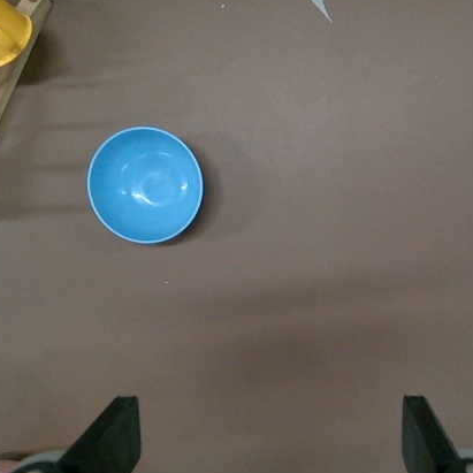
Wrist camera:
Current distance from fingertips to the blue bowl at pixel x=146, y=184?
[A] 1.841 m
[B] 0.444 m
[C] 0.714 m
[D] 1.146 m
B
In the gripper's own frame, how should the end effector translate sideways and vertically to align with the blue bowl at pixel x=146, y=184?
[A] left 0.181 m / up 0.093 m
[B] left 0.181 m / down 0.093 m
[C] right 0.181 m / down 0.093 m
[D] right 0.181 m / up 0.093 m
A
